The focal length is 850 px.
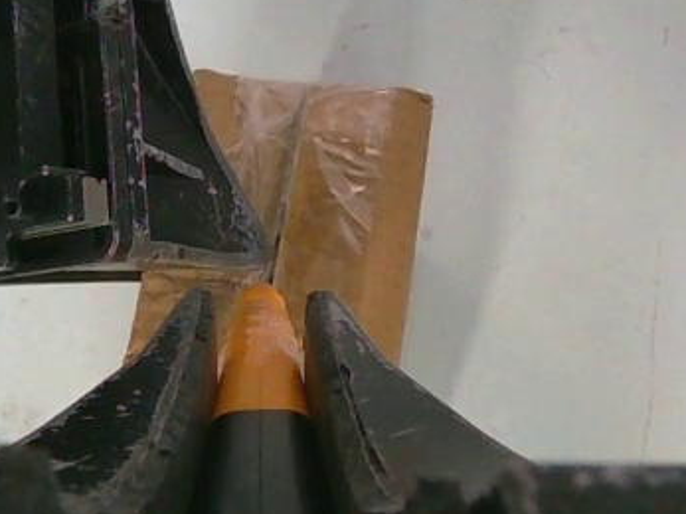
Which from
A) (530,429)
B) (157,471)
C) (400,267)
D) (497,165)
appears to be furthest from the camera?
(497,165)

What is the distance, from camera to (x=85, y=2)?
0.579 feet

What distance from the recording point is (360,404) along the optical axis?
96 millimetres

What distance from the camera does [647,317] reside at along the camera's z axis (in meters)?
0.417

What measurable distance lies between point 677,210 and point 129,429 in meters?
0.391

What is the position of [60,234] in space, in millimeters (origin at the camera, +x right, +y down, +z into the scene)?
(-57, -5, 167)

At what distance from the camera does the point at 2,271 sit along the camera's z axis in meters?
0.171

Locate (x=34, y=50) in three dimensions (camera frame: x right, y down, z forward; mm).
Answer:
(-60, -40, 160)

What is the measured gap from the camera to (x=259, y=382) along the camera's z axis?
0.114 metres

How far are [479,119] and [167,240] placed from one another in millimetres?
283

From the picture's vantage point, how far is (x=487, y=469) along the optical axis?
0.077 metres

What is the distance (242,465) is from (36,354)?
0.347m

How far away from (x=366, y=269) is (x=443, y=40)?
25.1cm

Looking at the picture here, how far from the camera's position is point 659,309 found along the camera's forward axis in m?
0.418

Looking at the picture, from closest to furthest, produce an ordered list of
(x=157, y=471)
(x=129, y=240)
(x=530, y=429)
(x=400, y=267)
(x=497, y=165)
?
1. (x=157, y=471)
2. (x=129, y=240)
3. (x=400, y=267)
4. (x=530, y=429)
5. (x=497, y=165)

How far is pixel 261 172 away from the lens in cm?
24.8

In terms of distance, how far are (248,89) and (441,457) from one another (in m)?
0.197

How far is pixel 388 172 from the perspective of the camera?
0.809ft

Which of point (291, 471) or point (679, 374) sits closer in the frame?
point (291, 471)

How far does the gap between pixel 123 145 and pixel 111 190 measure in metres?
0.011

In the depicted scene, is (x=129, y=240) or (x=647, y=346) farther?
(x=647, y=346)

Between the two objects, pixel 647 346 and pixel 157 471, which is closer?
pixel 157 471

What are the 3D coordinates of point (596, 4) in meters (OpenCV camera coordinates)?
(0.133, -0.134, 0.458)
